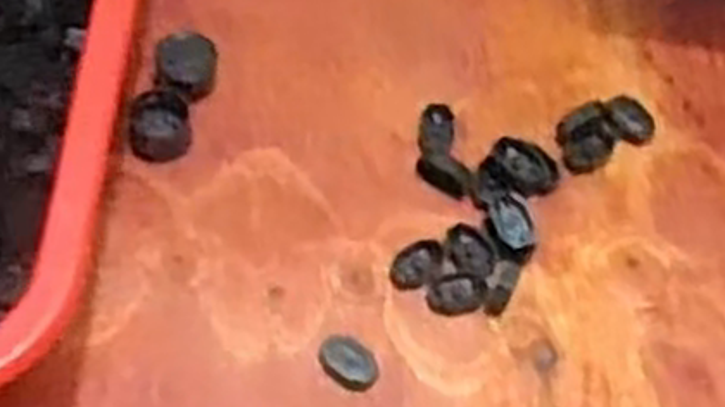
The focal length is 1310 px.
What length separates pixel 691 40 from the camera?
0.573 m

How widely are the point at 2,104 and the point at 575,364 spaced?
0.223 metres

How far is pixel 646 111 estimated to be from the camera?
545 millimetres

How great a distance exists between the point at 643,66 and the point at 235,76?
168mm

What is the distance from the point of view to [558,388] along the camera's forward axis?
485 mm

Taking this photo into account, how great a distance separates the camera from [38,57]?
0.443 metres

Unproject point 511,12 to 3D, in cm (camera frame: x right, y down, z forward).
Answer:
(6.3, -8.2, 57.3)

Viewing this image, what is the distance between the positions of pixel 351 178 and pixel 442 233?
0.139 feet

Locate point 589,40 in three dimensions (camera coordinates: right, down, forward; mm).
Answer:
(94, -69, 568)

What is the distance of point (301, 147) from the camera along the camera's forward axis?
20.84 inches

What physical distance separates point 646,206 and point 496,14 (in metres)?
0.105

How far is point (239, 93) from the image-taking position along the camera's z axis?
541 mm

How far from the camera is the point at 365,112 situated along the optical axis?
540mm

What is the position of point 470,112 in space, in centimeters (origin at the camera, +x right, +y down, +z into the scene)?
(4.3, -3.7, 54.4)

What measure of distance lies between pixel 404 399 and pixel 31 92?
17.0 cm

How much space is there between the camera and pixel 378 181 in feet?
1.710

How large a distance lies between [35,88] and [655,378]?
241 mm

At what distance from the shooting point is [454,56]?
1.838 feet
